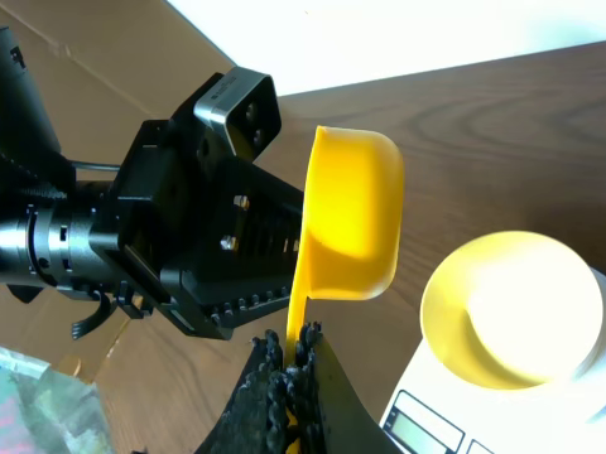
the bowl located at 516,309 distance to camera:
326 millimetres
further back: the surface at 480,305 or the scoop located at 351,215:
the surface at 480,305
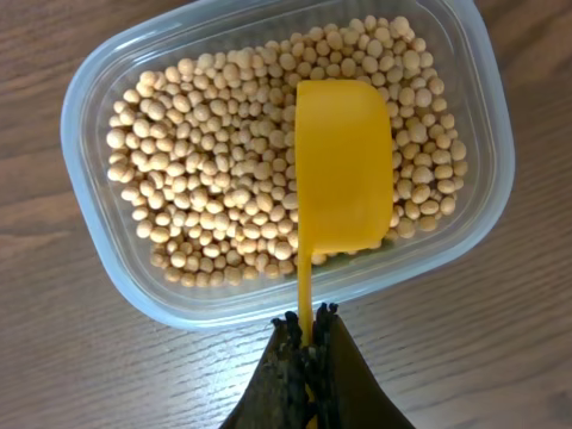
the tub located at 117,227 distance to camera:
150 millimetres
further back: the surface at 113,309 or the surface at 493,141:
the surface at 113,309
